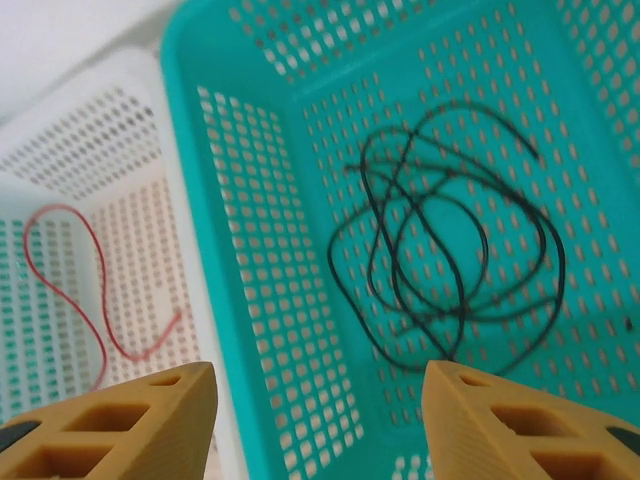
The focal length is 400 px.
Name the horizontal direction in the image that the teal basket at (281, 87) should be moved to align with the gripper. right
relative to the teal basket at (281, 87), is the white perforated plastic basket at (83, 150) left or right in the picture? left
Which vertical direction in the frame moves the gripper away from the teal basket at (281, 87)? down
